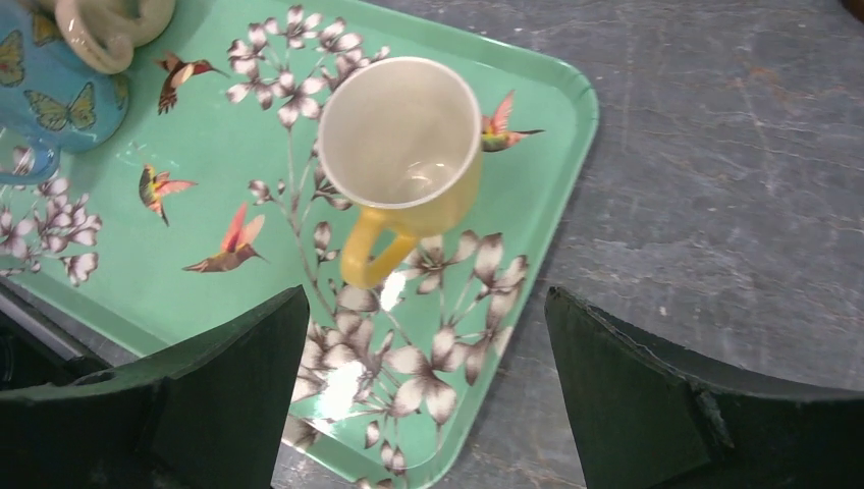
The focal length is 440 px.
Along the gripper's pointing direction, would the green tray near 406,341 lie beyond a 2.2 cm advance? Return JSON. -> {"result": true}
To get my fingers lined up with the cup near 400,155, which way and how far do I move sideways (cm)? Return JSON. Count right as positive. -> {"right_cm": -1.8}
How far must the jaws travel forward to reach the level of the cup near 400,155 (cm)? Return JSON. -> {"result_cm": 15.4}
side-to-side offset of the green tray from fingertips
Report lengths in cm. Return JSON. Count right as positive. -> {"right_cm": -1.4}
